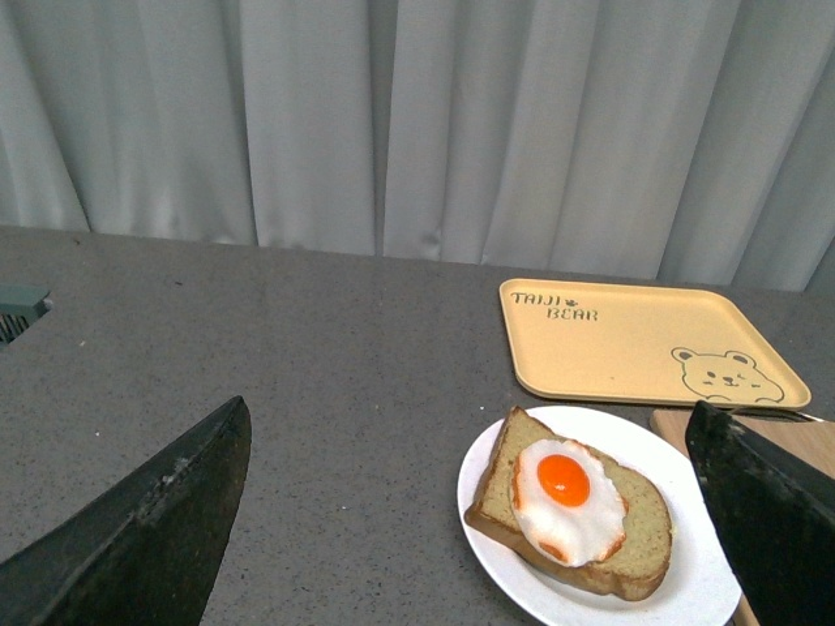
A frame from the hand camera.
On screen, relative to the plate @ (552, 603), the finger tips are higher.
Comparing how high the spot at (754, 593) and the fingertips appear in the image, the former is lower.
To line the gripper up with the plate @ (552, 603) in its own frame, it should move 7.7 cm right and 24.9 cm down.
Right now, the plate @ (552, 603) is 28.5 cm from the gripper tips.
